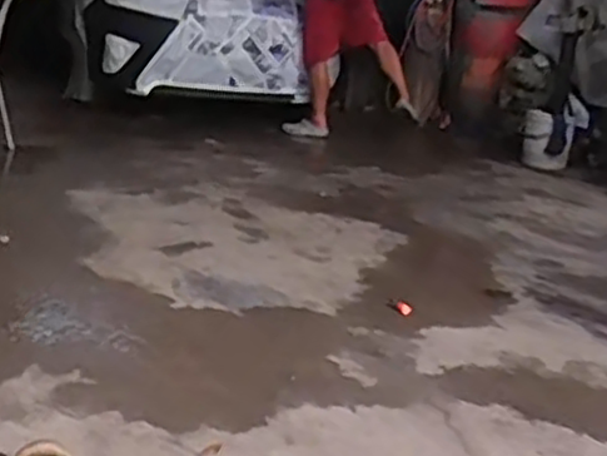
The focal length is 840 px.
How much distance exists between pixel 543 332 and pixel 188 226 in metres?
1.279

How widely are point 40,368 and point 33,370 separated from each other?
24 millimetres

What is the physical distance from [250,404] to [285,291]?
0.694 meters

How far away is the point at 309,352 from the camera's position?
1998mm

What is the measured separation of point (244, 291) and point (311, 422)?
0.724 m

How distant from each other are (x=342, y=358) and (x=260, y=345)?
0.634 ft

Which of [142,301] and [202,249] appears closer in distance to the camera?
[142,301]

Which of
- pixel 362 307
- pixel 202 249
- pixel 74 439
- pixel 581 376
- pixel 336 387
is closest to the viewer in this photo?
pixel 74 439

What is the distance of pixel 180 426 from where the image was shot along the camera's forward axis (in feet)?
5.299

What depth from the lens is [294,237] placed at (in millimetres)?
2979

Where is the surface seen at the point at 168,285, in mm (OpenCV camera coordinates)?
(-377, 159, 2339)

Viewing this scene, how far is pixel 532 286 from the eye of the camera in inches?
105.07

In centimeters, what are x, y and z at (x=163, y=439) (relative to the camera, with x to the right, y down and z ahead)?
(-25.9, 38.9, 155.3)

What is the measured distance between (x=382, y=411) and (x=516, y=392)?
343 mm

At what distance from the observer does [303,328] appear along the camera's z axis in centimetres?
212.5

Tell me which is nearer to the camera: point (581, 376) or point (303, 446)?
point (303, 446)

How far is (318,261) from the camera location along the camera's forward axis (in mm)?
2695

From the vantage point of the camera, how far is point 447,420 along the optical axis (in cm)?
174.1

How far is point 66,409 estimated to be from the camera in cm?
158.6

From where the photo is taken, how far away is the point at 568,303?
253.9cm

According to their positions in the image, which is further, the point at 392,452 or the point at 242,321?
the point at 242,321

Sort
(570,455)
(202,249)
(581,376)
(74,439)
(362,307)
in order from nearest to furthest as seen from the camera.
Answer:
(74,439), (570,455), (581,376), (362,307), (202,249)

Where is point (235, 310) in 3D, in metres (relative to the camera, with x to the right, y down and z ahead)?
(-0.177, 0.214, 2.199)
